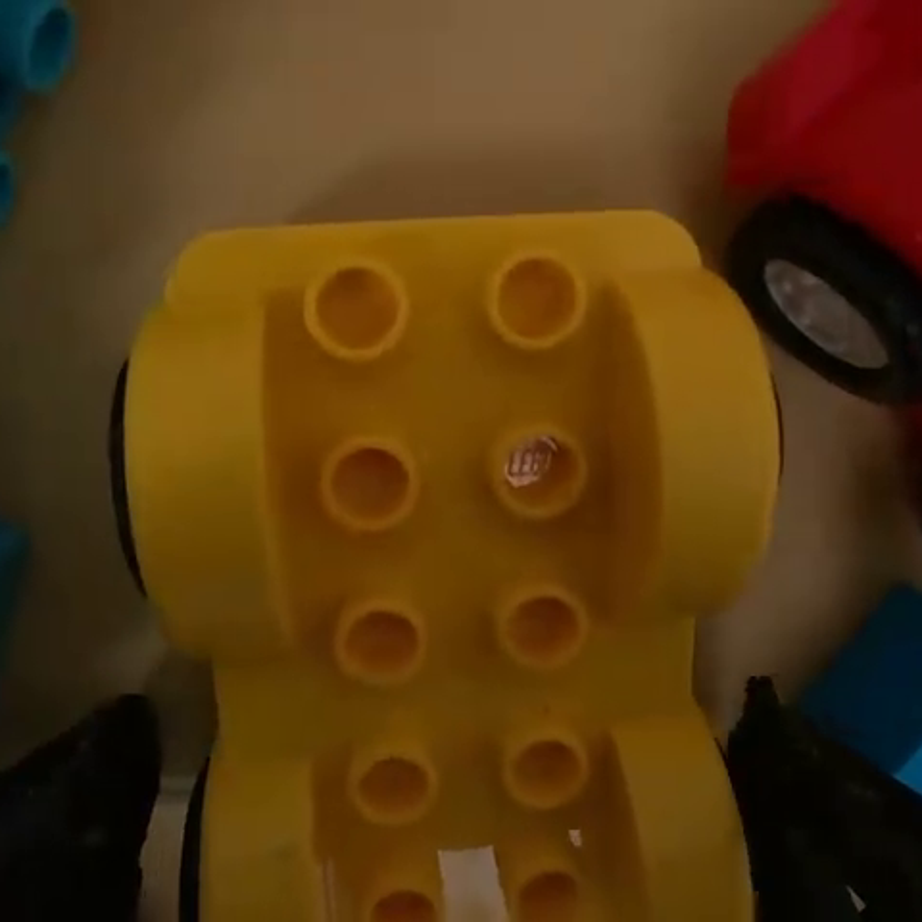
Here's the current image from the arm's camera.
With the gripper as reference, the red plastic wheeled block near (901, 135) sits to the right.
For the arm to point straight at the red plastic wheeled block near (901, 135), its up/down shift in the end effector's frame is 7.0 centimetres up.
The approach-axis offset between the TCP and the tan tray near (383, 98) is 2.6 centimetres.
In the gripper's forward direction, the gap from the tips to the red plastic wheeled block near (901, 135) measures 0.9 centimetres.
